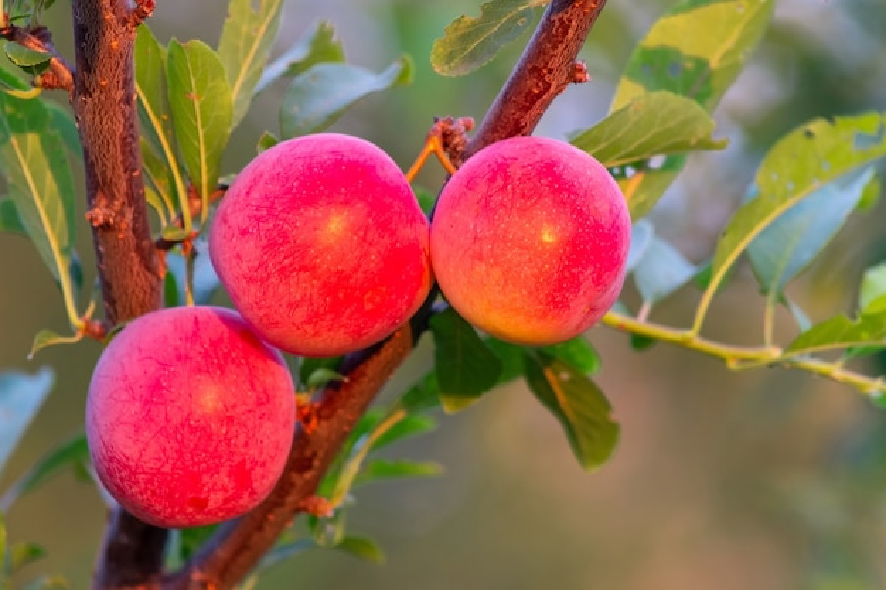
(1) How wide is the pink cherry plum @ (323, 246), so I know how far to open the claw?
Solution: 4.4 centimeters
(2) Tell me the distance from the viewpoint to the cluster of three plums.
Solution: 29.8 centimeters
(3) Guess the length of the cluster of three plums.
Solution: 11.7 centimeters
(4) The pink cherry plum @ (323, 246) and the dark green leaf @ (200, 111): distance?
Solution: 5.7 centimeters
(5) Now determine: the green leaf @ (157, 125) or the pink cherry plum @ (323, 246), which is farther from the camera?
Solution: The green leaf
